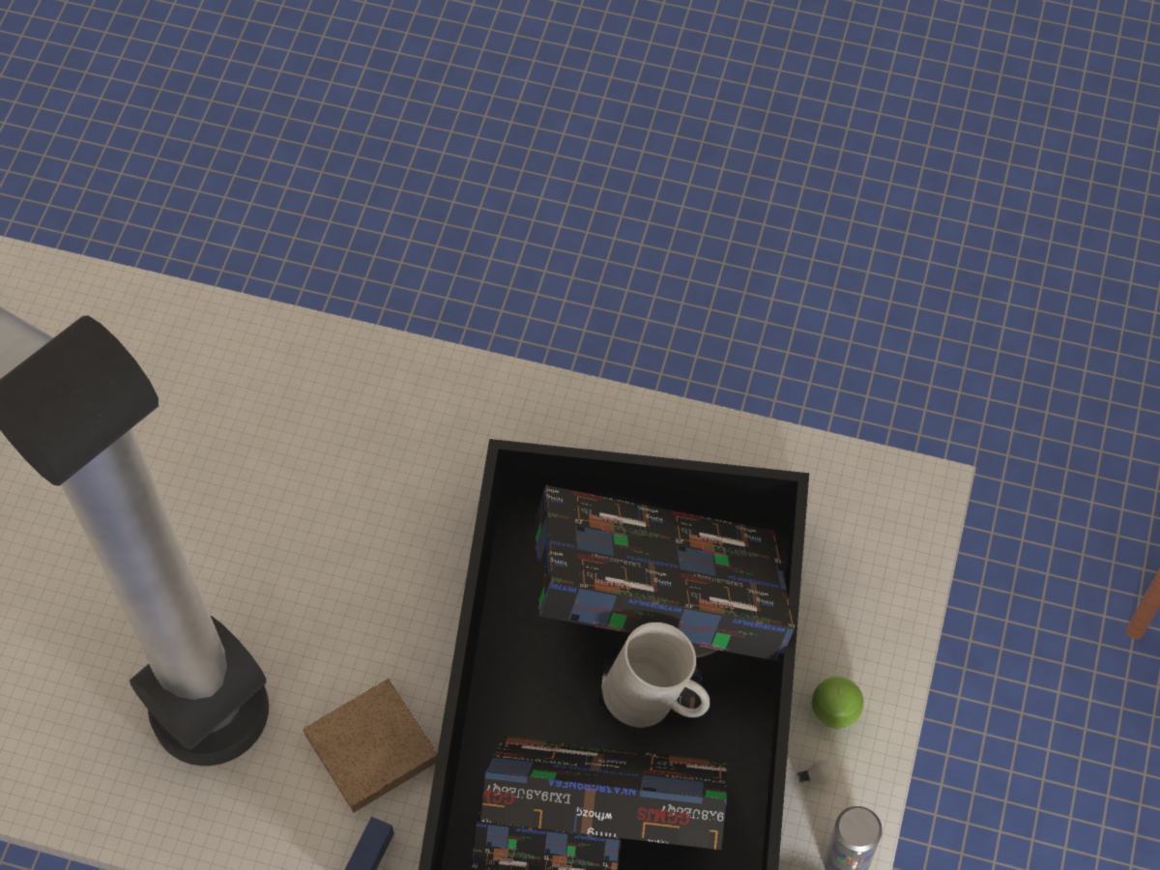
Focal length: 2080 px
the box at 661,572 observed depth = 8.1 feet
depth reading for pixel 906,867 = 10.1 feet
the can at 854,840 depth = 7.6 feet
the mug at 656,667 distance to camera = 8.2 feet
